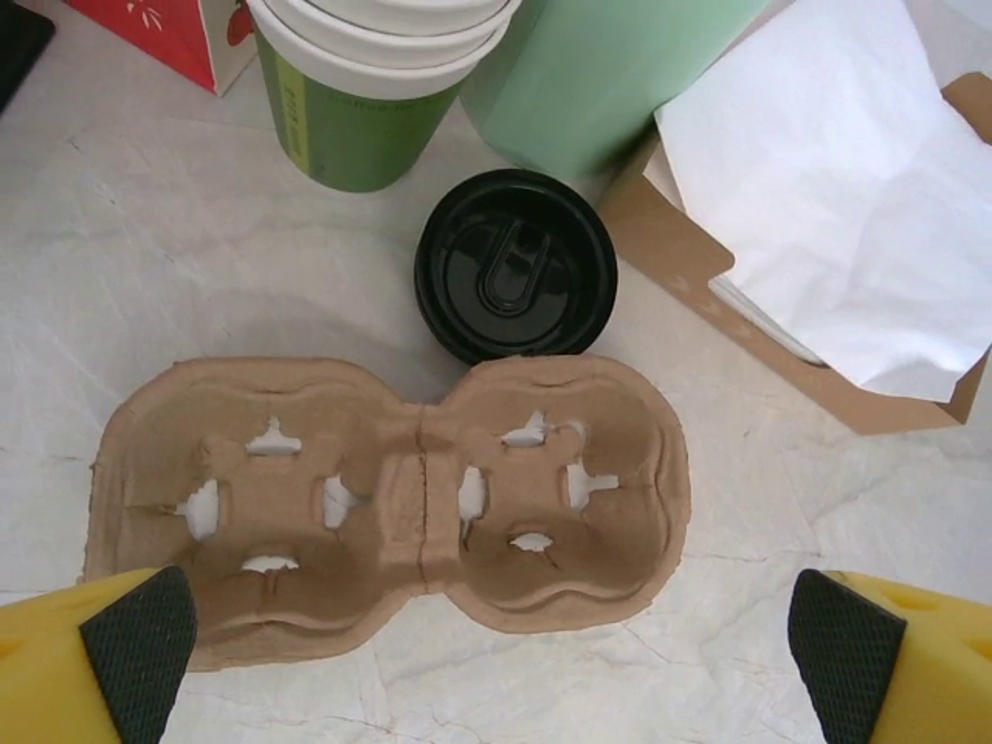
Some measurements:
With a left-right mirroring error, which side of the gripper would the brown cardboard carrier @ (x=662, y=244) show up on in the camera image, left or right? Left.
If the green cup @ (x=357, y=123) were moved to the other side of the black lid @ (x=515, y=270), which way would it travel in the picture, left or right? Right.
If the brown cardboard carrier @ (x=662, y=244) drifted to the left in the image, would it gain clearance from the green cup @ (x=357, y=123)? No.
